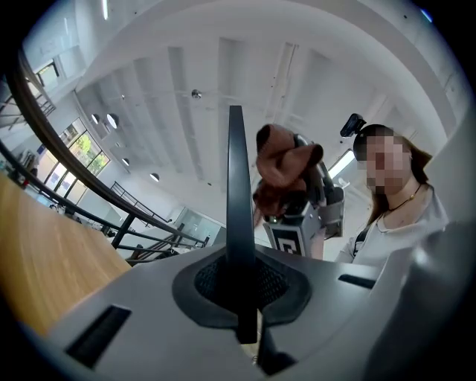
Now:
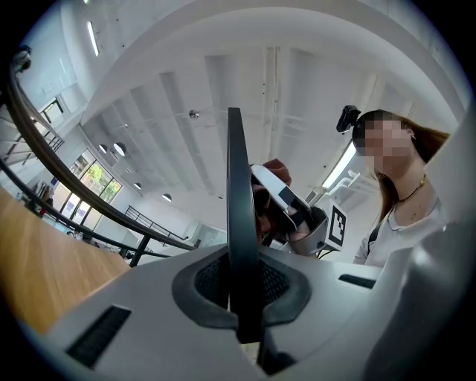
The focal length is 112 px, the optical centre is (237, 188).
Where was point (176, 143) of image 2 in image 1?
[172, 122]
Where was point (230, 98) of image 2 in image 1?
[236, 84]
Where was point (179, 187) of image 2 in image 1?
[168, 168]
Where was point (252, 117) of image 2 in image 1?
[255, 108]
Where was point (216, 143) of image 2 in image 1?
[214, 128]
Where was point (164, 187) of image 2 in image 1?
[153, 166]
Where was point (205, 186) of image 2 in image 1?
[196, 170]
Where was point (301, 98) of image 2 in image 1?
[308, 99]
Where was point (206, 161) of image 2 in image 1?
[200, 144]
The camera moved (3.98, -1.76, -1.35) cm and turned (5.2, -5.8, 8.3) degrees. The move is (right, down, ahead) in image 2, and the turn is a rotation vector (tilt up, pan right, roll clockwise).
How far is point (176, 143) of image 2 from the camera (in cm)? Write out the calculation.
Match in image 1: (172, 122)
Lens distortion: too large to triangulate
Depth ≈ 381.4 cm
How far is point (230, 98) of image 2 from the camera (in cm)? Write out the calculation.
Match in image 1: (236, 84)
Lens distortion: too large to triangulate
Depth ≈ 209.9 cm
